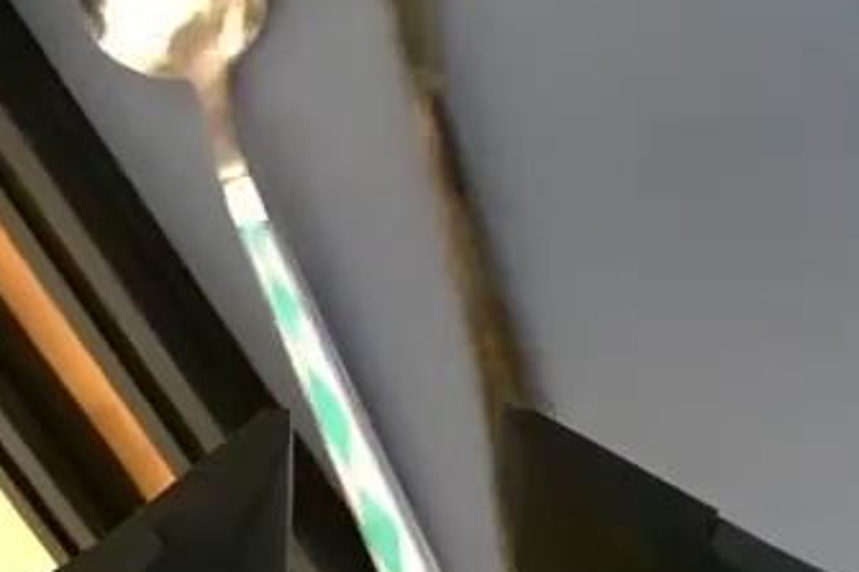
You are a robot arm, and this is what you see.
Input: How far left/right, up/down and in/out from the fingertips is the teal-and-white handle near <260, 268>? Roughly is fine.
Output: left 1 inch, up 0 inches, forward 2 inches
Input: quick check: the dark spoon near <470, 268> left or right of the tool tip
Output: right
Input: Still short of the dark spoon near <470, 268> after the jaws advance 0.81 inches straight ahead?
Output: yes
